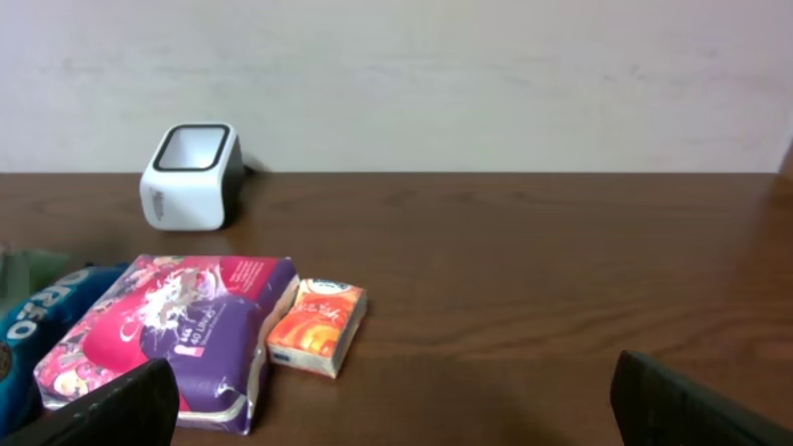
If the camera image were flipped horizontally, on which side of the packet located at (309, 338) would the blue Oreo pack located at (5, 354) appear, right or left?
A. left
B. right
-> B
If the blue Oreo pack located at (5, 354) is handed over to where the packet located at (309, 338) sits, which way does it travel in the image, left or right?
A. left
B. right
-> B
